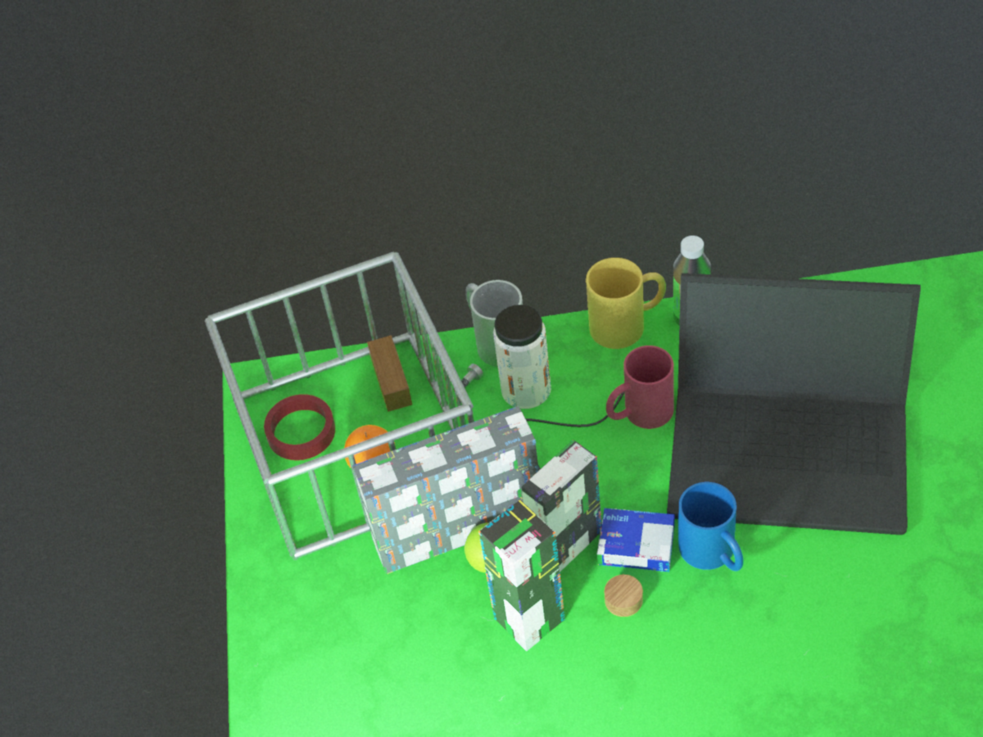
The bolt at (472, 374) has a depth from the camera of 2.2 meters.
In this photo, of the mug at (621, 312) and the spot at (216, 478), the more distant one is the spot at (216, 478).
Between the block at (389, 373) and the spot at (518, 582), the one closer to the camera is the spot at (518, 582).
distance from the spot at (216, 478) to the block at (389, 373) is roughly 1.0 meters
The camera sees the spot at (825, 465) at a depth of 2.1 meters.
